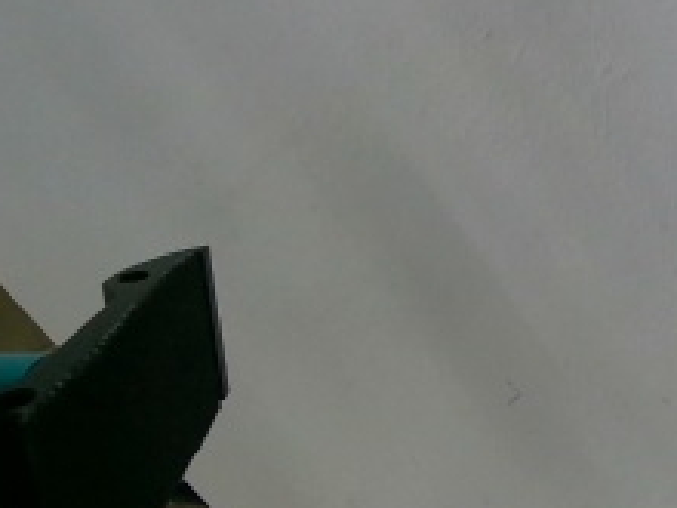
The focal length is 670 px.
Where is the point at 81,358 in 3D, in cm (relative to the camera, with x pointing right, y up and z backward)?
(-2.5, -1.1, -7.3)

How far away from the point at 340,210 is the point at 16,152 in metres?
0.100

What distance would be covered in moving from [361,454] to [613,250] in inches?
4.23

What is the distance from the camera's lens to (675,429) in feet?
0.709

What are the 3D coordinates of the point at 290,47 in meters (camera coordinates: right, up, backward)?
(-0.014, 0.065, -0.213)

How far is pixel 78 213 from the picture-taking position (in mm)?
223

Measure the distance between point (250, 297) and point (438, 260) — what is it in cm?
6.1

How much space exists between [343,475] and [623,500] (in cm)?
9.6

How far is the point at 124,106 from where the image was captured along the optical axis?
21.8cm

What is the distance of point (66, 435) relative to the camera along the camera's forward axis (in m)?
0.069

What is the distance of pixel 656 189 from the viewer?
209 mm

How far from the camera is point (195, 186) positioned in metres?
0.219

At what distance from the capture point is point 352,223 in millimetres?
217

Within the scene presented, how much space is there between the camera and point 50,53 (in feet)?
0.716

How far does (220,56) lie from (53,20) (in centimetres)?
5.0

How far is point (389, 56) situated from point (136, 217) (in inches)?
3.68

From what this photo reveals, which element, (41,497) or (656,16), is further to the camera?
(656,16)

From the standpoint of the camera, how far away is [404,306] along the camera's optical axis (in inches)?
8.60

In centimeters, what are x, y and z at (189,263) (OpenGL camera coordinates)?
(-2.0, -0.1, -9.9)

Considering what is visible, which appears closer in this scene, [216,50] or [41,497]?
[41,497]

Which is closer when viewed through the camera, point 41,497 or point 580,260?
point 41,497
